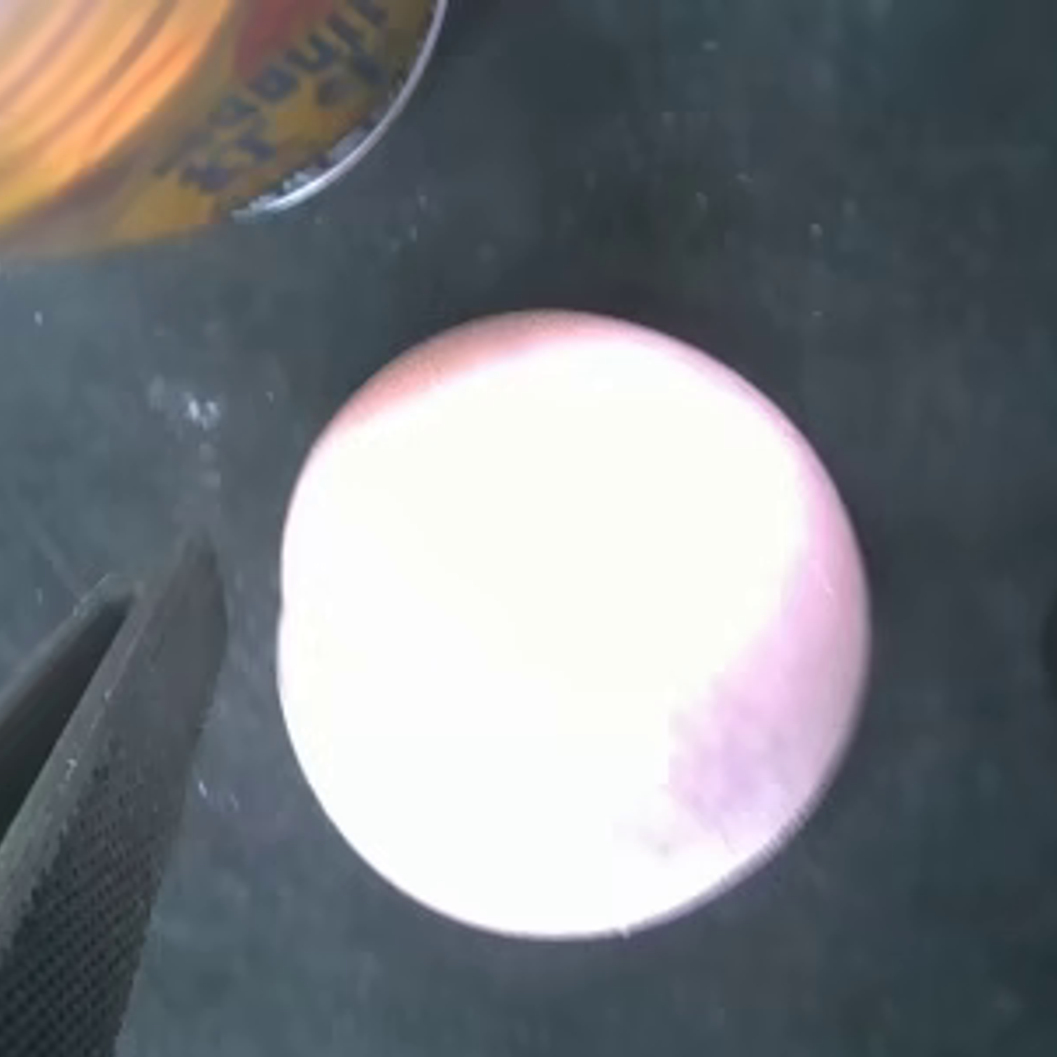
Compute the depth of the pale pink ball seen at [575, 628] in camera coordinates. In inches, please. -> 4.2in
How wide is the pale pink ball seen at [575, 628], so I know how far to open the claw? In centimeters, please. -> 5.9cm
